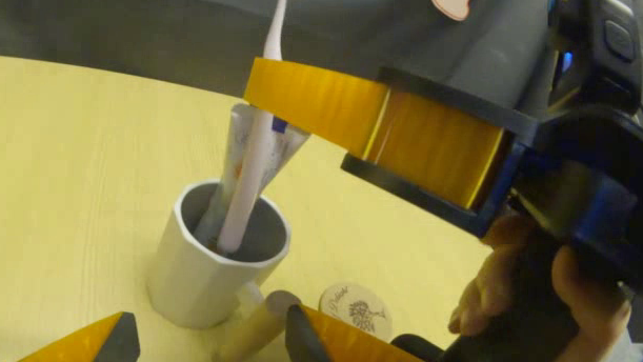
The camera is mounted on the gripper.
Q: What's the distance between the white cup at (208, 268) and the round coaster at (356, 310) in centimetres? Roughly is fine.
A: 23cm
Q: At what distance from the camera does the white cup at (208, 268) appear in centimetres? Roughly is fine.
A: 19cm
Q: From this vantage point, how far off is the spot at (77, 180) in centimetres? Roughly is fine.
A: 28cm
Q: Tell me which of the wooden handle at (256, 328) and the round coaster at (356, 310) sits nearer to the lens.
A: The wooden handle
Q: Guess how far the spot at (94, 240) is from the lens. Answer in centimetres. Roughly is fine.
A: 24cm
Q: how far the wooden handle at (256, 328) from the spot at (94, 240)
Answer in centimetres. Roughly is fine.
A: 18cm
